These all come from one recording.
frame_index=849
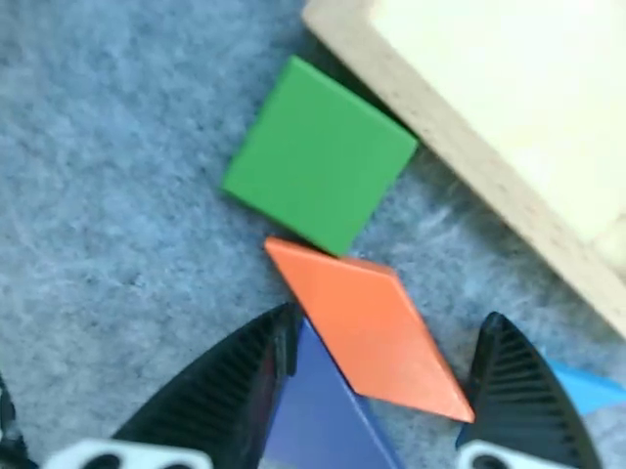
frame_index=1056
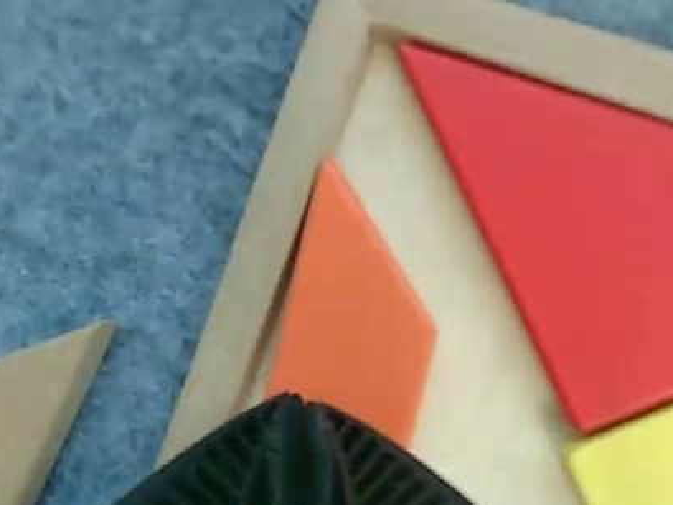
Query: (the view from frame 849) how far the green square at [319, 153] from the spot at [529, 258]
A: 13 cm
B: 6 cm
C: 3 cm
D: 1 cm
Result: B
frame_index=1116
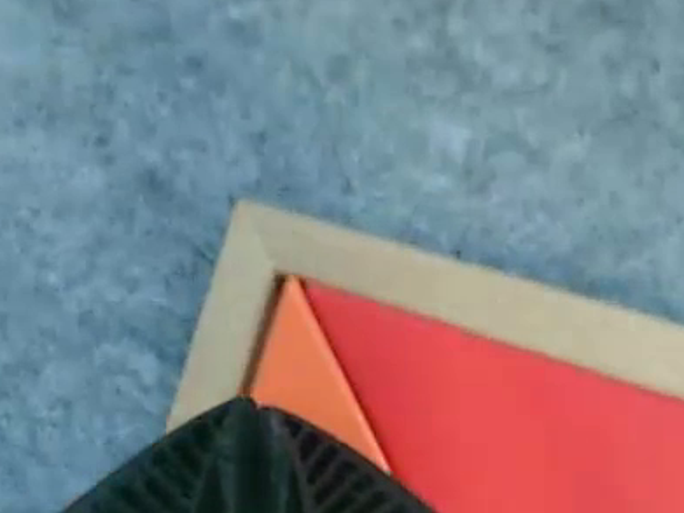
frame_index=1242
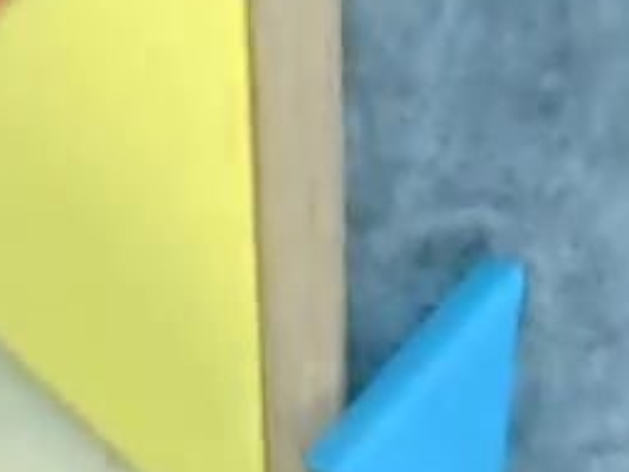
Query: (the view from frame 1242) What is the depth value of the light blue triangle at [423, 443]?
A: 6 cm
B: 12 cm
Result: B
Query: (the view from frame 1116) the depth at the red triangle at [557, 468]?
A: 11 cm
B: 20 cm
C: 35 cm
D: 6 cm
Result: A
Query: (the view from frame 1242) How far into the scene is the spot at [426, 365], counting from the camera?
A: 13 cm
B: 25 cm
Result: A
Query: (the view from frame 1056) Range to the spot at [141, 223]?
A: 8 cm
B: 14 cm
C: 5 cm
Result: B
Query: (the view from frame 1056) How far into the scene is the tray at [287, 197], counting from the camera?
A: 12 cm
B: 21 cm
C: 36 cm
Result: A
